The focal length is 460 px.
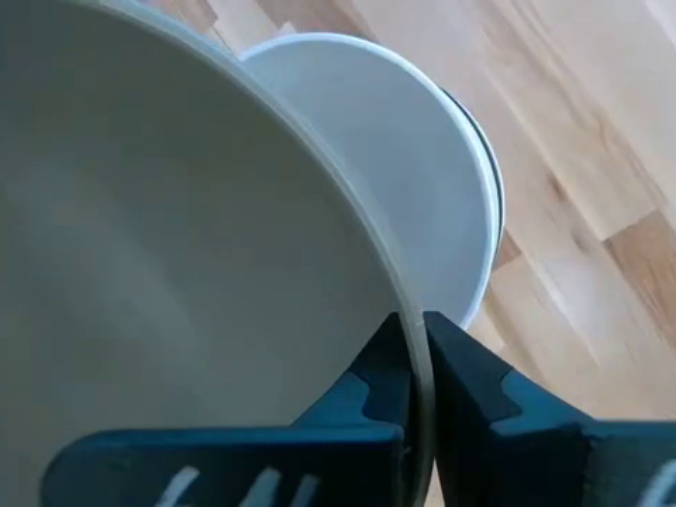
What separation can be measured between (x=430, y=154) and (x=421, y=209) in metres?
0.02

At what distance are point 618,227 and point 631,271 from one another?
0.096 feet

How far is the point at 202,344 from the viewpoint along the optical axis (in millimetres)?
131

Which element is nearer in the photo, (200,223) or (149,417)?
(200,223)

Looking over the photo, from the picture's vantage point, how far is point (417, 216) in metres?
0.18

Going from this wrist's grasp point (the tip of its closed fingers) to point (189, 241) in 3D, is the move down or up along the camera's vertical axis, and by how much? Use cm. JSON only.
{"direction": "up", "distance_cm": 2.2}

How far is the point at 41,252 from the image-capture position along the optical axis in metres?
0.13

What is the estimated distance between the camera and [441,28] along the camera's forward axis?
0.29 m

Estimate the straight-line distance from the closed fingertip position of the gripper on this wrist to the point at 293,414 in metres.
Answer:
0.04

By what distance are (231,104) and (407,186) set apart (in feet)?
0.32

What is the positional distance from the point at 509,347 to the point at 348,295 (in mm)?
245

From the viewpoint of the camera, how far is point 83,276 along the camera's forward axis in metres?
0.13

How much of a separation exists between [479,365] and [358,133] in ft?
0.43

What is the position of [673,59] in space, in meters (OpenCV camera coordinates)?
(0.194, -0.112, 0.247)

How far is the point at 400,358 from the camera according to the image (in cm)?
8.0

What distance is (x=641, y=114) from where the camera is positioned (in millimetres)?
258

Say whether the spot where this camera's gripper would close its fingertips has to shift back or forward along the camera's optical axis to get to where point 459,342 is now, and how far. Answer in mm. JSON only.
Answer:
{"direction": "back", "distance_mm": 23}

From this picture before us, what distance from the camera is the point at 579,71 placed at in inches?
10.52

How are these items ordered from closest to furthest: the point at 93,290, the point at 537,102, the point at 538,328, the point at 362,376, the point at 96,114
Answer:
the point at 362,376, the point at 96,114, the point at 93,290, the point at 537,102, the point at 538,328

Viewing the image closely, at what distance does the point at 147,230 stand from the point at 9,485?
0.302 ft

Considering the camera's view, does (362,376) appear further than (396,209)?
No

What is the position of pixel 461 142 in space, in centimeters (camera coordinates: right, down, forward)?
(4.5, -4.1, 16.5)

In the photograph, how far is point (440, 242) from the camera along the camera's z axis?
0.18m

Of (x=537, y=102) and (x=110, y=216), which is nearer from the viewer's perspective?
(x=110, y=216)

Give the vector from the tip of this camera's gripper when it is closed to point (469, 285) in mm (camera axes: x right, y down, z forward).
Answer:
(31, -7, 64)

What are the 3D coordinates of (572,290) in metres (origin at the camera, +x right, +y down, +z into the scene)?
(0.156, 0.025, 0.291)

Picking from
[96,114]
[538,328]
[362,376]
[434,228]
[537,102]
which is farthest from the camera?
[538,328]
